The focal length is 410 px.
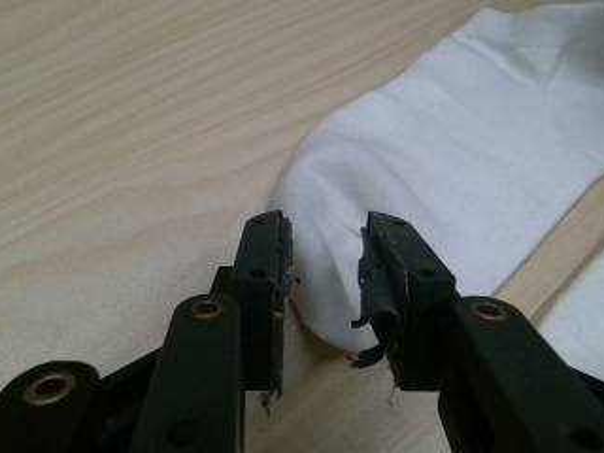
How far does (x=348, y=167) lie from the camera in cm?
12.9

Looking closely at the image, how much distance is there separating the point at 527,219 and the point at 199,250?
4.37 inches

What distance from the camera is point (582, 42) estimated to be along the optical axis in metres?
0.176

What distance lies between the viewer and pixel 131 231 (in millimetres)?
124

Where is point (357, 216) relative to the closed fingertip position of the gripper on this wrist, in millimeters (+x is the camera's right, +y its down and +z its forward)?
(10, -11, 7)

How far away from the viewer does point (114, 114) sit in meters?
0.145

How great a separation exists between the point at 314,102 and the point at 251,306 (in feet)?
0.361

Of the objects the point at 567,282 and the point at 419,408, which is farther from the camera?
the point at 567,282

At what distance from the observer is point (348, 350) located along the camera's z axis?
108mm

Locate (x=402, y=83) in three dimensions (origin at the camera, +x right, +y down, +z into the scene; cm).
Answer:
(4.0, -5.7, 16.4)

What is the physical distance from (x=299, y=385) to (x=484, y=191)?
0.301ft

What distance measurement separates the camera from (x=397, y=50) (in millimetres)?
181

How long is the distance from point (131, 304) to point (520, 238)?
0.409 feet

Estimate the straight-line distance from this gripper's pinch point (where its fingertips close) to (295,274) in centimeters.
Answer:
1.2

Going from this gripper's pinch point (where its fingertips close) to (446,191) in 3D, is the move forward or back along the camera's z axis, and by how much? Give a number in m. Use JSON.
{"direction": "forward", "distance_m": 0.023}

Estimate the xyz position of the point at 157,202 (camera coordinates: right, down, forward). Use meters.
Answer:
(-0.046, -0.008, 0.129)

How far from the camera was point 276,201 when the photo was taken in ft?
0.398

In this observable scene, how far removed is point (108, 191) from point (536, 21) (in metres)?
0.188

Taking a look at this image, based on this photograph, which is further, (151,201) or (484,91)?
(484,91)

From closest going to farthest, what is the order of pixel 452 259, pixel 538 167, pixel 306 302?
1. pixel 306 302
2. pixel 452 259
3. pixel 538 167

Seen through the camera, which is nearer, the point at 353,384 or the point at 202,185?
the point at 353,384

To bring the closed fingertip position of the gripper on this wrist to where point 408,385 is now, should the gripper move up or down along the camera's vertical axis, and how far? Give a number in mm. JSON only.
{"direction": "down", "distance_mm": 22}

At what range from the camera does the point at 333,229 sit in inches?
4.48

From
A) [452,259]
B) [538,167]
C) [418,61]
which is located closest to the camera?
[452,259]

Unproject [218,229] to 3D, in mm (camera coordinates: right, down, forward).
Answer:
(-26, 1, 128)

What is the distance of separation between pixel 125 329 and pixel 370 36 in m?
0.156

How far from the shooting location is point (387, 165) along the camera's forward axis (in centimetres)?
13.5
